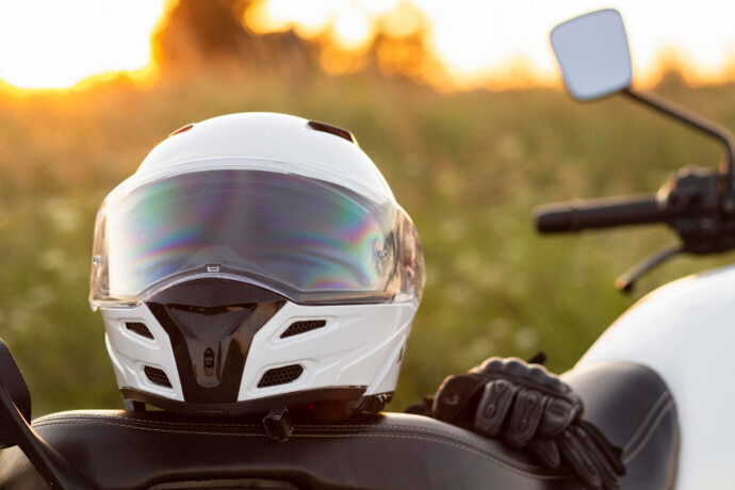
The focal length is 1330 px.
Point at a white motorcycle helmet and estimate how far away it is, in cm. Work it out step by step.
Location: (256, 270)
Endpoints: (93, 273), (422, 266)
Size in pixels = √((422 − 93)² + (273 − 266)²) = 329 px
True size ≈ 25.1 cm
Distance from the camera = focal length × true size ÷ size in pixels = 1330 × 25.1 ÷ 329 = 101.5 cm
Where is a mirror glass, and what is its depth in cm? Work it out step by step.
Location: (593, 54)
Endpoints: (586, 14), (599, 97)
Size in pixels = √((599 − 586)² + (97 − 14)²) = 84 px
True size ≈ 8.6 cm
Distance from the camera = focal length × true size ÷ size in pixels = 1330 × 8.6 ÷ 84 = 136.2 cm
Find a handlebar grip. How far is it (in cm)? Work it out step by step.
Location: (600, 213)
Endpoints: (536, 219), (665, 207)
Size in pixels = √((665 − 536)² + (219 − 207)²) = 130 px
True size ≈ 13.7 cm
Distance from the camera = focal length × true size ÷ size in pixels = 1330 × 13.7 ÷ 130 = 140.2 cm
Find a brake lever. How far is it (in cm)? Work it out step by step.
Location: (644, 268)
Endpoints: (616, 288), (681, 245)
Size in pixels = √((681 − 616)² + (288 − 245)²) = 78 px
True size ≈ 8.1 cm
Distance from the camera = focal length × true size ÷ size in pixels = 1330 × 8.1 ÷ 78 = 138.1 cm
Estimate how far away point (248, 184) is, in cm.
101.7
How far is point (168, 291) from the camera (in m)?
0.973
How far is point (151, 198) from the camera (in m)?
1.032
